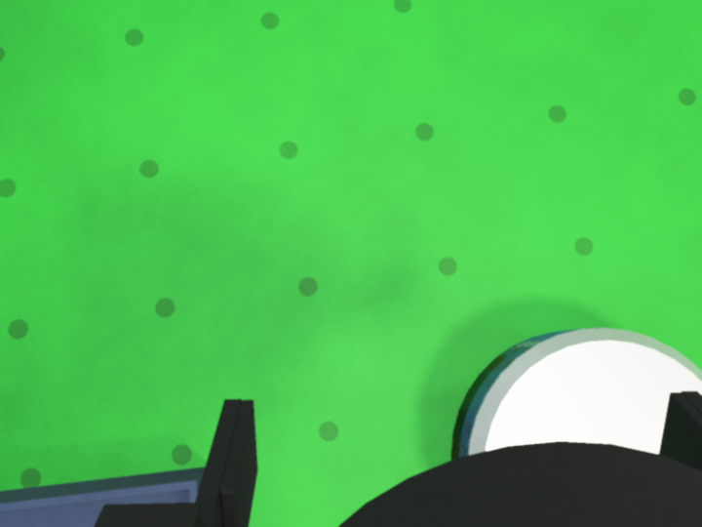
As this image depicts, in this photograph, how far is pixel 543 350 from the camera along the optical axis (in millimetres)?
201

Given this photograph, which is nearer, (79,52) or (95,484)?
(95,484)

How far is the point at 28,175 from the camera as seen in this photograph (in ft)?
0.775

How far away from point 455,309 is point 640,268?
0.069m

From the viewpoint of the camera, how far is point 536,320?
0.774ft

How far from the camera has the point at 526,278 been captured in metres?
0.238

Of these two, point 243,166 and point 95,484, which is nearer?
point 95,484

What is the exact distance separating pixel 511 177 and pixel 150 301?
136 mm

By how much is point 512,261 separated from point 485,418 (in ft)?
0.212

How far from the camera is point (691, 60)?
252mm

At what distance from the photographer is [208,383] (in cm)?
22.9

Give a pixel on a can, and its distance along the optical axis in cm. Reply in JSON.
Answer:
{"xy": [574, 392], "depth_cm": 19.8}

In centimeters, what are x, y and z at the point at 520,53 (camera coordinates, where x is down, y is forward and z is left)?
(-7.9, 25.0, -6.4)

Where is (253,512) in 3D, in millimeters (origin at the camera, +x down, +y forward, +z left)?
(84, 223, 33)

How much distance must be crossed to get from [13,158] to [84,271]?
4.9 cm

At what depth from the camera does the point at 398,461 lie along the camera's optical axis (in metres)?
0.227

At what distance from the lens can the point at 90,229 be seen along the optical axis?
9.23 inches
